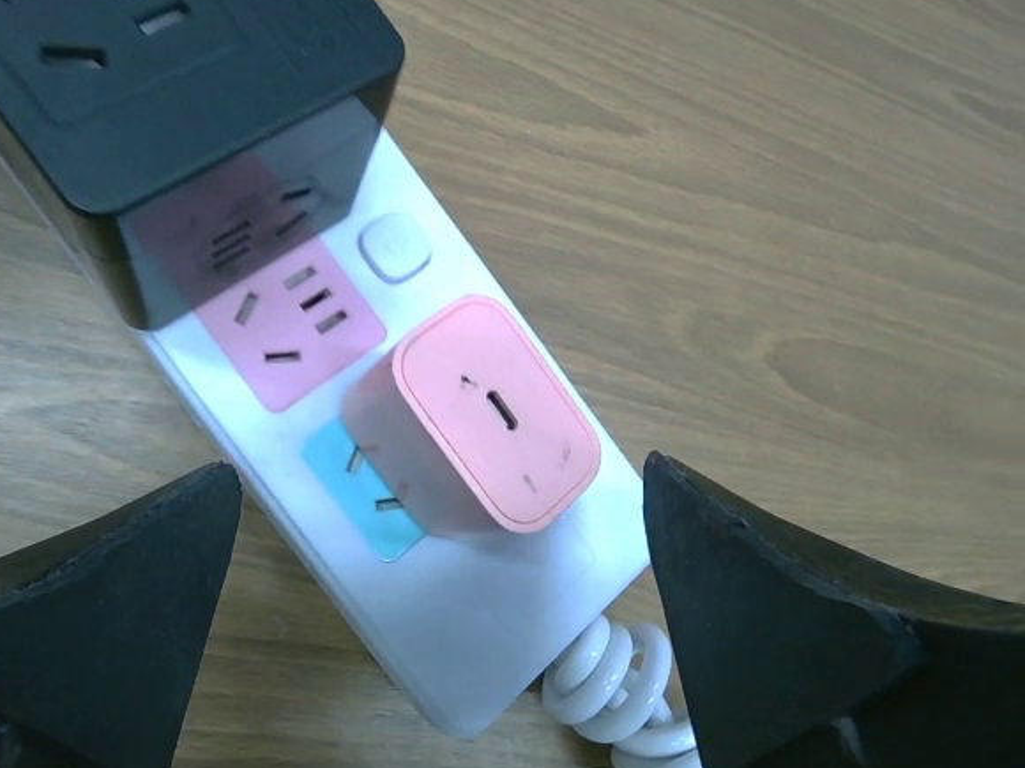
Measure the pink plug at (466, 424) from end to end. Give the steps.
Physical size ≈ 4.2 cm
Endpoints: (405, 338), (541, 527)
Size in the image = sqrt((541 - 405)^2 + (527 - 338)^2) = 233 px
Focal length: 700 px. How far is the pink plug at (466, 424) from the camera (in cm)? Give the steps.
Distance from the camera = focal length * physical size / size in the image = 700 * 4.2 / 233 = 12.6 cm
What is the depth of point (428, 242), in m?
0.172
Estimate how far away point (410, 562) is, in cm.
15.6
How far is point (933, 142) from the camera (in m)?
0.284
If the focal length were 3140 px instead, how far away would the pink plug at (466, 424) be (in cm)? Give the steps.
Distance from the camera = focal length * physical size / size in the image = 3140 * 4.2 / 233 = 56.6 cm
